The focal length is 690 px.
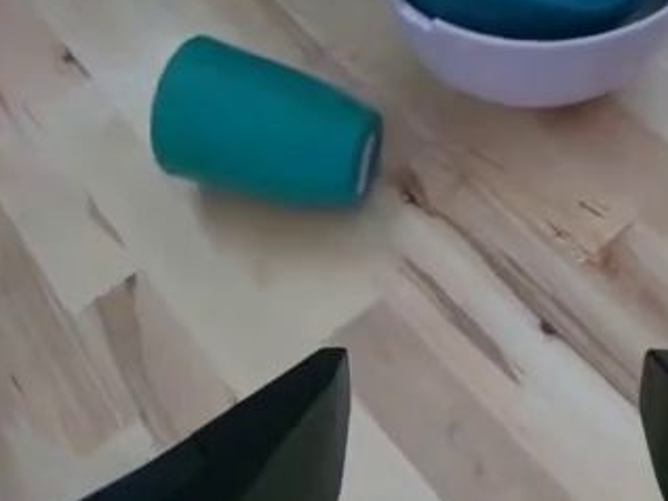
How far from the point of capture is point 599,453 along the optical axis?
297mm

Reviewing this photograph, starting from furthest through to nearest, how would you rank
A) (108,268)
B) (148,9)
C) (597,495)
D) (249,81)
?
(148,9)
(108,268)
(249,81)
(597,495)

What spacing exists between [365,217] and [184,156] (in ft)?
0.324

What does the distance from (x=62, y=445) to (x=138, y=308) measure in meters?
0.076

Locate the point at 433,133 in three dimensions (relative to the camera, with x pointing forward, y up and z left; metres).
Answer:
(0.400, 0.069, -0.059)

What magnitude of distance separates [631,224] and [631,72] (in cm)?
7.9

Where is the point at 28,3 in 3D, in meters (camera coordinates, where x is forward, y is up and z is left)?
(0.521, 0.174, 0.211)

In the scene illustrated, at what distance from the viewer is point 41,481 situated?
1.141 ft

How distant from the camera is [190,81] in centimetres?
35.5

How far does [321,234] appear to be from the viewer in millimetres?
382

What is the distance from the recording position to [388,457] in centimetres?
31.8

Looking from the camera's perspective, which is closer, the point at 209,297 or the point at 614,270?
the point at 614,270

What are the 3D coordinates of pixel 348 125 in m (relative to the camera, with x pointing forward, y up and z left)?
(0.347, 0.063, -0.009)

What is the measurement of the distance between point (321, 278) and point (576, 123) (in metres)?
0.172

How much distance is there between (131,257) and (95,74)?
0.479ft

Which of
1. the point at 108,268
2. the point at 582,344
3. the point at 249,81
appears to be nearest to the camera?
the point at 582,344

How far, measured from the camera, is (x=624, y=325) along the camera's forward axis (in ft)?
1.057

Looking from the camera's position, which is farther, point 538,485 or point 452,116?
point 452,116

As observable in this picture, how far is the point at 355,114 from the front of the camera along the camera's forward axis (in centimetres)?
35.1

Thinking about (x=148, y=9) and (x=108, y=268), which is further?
(x=148, y=9)

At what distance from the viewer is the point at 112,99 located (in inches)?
18.15

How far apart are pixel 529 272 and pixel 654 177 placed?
9.1 cm

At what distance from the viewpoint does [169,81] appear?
0.357 meters
